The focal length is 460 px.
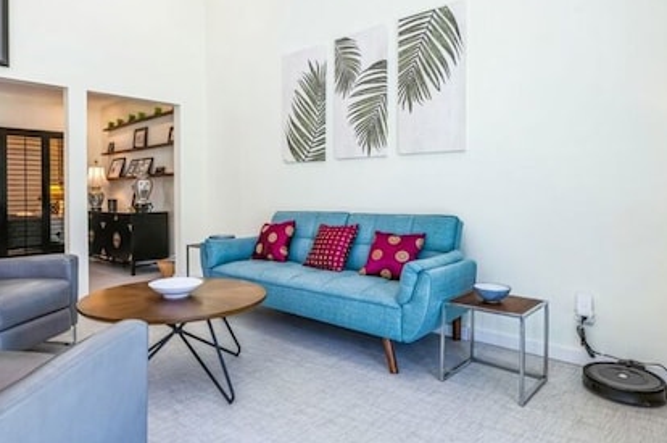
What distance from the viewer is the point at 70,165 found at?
3919 millimetres

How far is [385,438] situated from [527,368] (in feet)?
4.04

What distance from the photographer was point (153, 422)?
210 cm

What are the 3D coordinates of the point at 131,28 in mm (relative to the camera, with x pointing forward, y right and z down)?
(4261, -1986, -1898)

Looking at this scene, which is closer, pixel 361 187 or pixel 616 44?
pixel 616 44

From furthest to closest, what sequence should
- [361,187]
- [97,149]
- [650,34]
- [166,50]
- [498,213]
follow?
1. [97,149]
2. [166,50]
3. [361,187]
4. [498,213]
5. [650,34]

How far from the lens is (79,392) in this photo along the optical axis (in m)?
1.14

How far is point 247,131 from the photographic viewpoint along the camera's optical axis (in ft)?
15.0

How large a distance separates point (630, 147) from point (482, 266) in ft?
3.67

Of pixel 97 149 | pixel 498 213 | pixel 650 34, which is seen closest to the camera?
pixel 650 34

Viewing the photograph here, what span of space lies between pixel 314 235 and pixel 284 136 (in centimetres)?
108

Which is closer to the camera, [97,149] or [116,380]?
[116,380]

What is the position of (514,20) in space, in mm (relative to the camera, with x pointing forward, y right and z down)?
(2970, 1156, -1304)

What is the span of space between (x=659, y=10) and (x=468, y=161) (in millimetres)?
1298

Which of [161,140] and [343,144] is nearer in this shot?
[343,144]

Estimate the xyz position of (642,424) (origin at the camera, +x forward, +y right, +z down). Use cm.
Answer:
(223, 138, 90)

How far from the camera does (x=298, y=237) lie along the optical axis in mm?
3823

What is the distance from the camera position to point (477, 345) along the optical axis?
3.23 m

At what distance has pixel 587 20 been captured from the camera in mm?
2734

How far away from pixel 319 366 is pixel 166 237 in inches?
146

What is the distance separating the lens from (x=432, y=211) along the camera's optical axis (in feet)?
11.2

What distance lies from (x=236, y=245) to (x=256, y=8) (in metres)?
2.37

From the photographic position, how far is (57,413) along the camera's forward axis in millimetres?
1067
